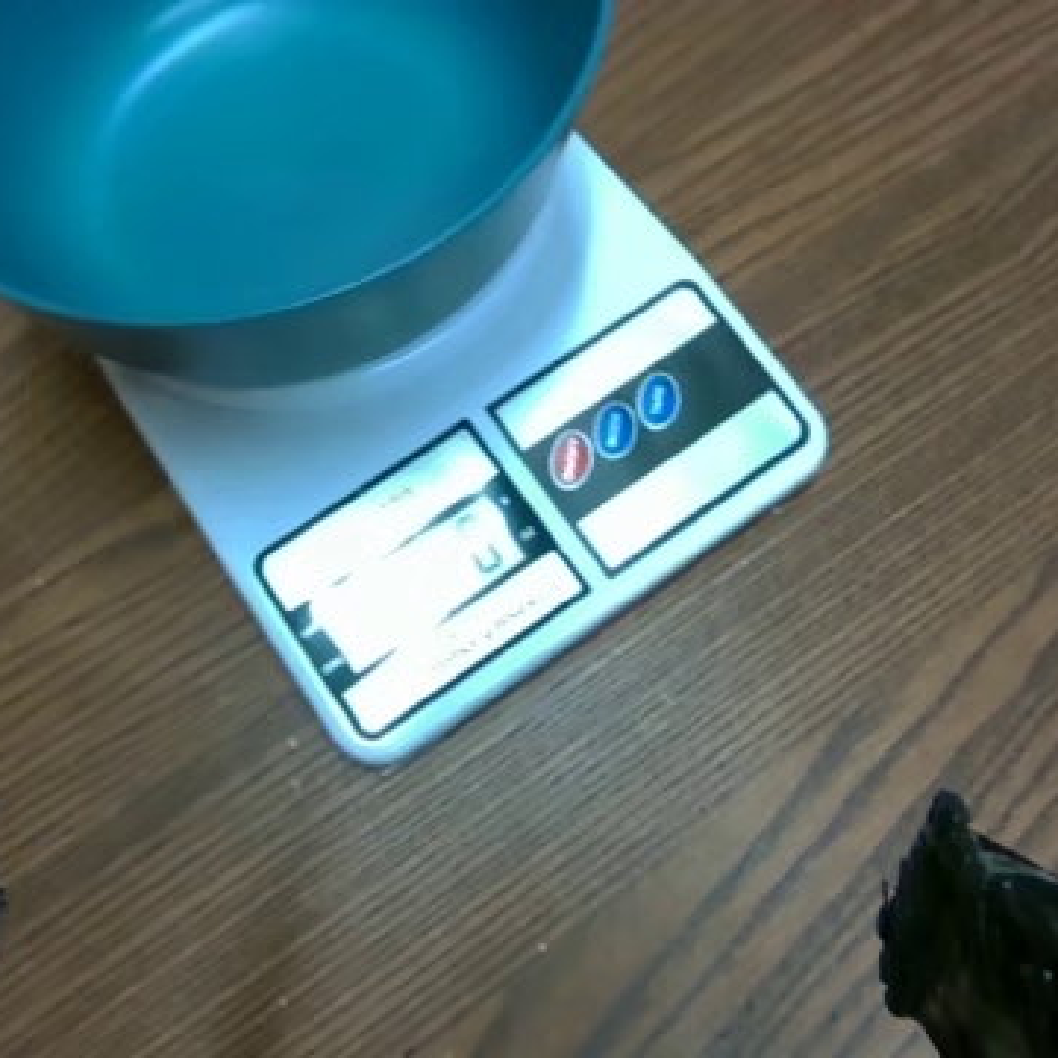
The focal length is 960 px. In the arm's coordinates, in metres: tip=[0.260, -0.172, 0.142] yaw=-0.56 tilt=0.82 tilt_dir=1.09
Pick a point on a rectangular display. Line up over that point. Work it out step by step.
Rectangular display: pixel (427, 574)
Where the gripper would land: (499, 879)
Offset right in the picture: about -0.017 m
Offset up in the picture: about 0.073 m
Picture right, in the arm's axes = (cos(yaw), sin(yaw)) = (cos(-0.56), sin(-0.56)) = (0.847, -0.531)
Picture up, in the arm's axes = (-sin(yaw), cos(yaw)) = (0.531, 0.847)
Move = offset right * picture right + offset up * picture up = -0.017 * (0.847, -0.531) + 0.073 * (0.531, 0.847) = (0.024, 0.071) m
Goal = tip + move = (0.260, -0.172) + (0.024, 0.071) = (0.284, -0.101) m
Distance to move = sqrt(0.024^2 + 0.071^2) = 0.075 m
Already lined up (within 0.02 m)? 0.075 >= 0.02, so no
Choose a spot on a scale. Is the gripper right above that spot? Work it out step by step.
Scale: pixel (445, 498)
Where the gripper would land: (499, 879)
Offset right in the picture: about -0.013 m
Offset up in the picture: about 0.093 m
Picture right, in the arm's axes = (cos(yaw), sin(yaw)) = (cos(-0.56), sin(-0.56)) = (0.847, -0.531)
Picture up, in the arm's axes = (-sin(yaw), cos(yaw)) = (0.531, 0.847)
Move = offset right * picture right + offset up * picture up = -0.013 * (0.847, -0.531) + 0.093 * (0.531, 0.847) = (0.038, 0.086) m
Goal = tip + move = (0.260, -0.172) + (0.038, 0.086) = (0.298, -0.086) m
Distance to move = sqrt(0.038^2 + 0.086^2) = 0.094 m
Lined up (within 0.02 m)? 0.094 >= 0.02, so no
